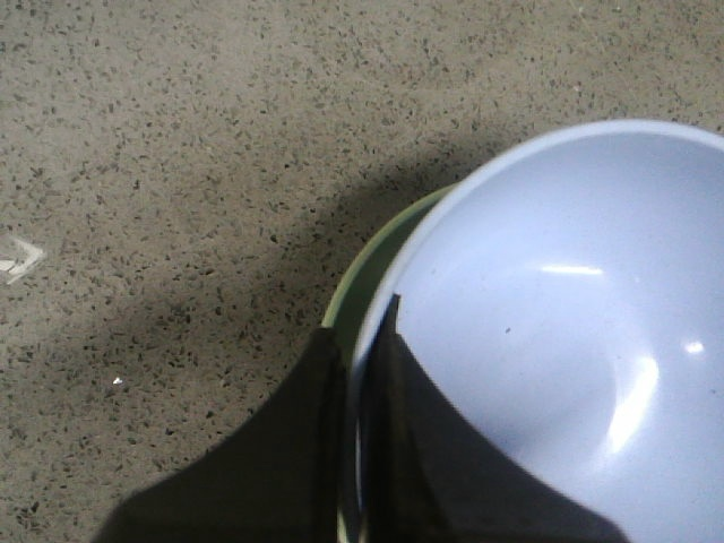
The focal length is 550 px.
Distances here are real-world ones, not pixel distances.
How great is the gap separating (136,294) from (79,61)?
9.1 cm

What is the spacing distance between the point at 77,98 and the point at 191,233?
6.6 centimetres

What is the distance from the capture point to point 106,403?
18.5cm

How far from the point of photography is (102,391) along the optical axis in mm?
185

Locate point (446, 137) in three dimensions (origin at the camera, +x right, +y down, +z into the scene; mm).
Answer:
(34, -45, 229)

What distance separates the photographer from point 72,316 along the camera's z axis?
0.620 feet

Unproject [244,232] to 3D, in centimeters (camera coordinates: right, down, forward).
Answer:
(-4.4, -0.5, 20.6)

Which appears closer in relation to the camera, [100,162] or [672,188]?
[672,188]

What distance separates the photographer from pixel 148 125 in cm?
20.9

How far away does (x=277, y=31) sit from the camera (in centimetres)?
22.7

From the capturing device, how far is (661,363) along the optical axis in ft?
0.536

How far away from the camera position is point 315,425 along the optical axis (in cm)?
7.7

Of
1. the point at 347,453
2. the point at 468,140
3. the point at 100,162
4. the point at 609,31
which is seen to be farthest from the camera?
the point at 609,31

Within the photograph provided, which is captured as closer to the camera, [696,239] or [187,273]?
[696,239]

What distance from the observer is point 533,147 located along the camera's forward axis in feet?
0.413

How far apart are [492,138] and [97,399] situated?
17.7 cm

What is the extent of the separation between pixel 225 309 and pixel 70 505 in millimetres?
76

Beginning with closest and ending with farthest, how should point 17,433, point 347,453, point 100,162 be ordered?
point 347,453
point 17,433
point 100,162

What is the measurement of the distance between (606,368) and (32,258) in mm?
189

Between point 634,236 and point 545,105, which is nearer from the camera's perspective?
point 634,236

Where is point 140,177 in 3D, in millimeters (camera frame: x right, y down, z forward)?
(-81, -25, 204)

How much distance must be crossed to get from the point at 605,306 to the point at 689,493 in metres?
0.057

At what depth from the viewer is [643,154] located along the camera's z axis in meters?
0.136
